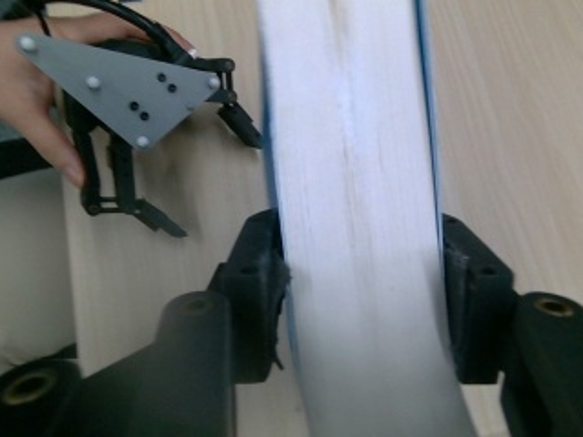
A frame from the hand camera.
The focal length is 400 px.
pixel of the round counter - not in view
